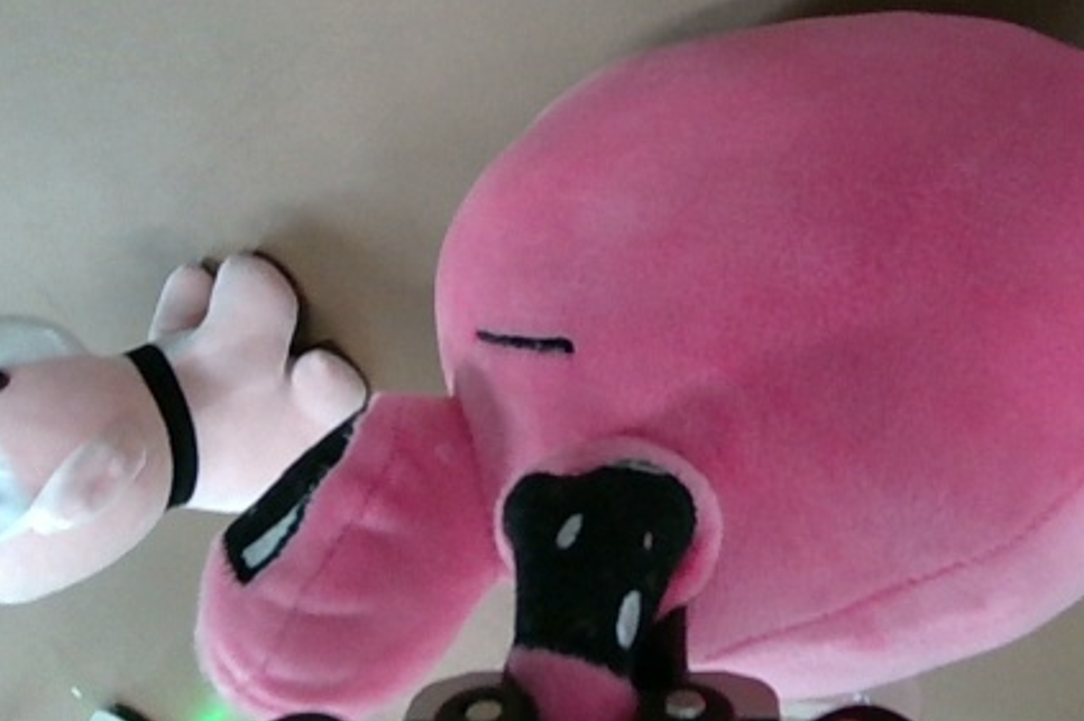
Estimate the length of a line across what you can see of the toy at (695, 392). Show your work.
Actual size ≈ 12.2 cm
Opposite edges: (539, 120), (863, 686)
Size in pixels = √((863 - 539)² + (686 - 120)²) = 652 px
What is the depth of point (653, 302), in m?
0.167
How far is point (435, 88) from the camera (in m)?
0.352
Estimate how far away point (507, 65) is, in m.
0.331
